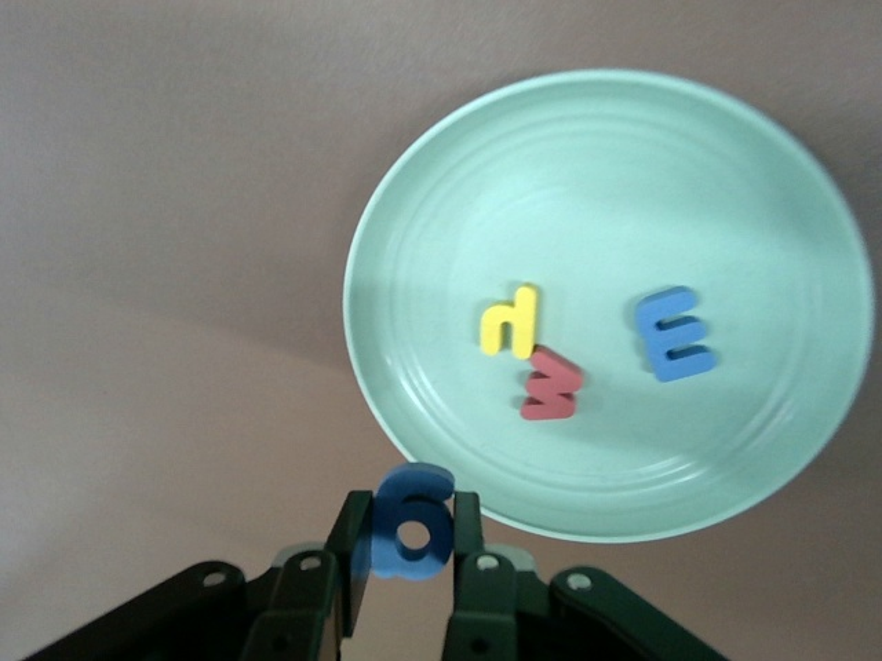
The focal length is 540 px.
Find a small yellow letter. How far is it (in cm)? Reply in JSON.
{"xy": [507, 318], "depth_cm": 22.9}
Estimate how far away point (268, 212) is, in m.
0.257
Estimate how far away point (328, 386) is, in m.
0.289
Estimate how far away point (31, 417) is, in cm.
37.3
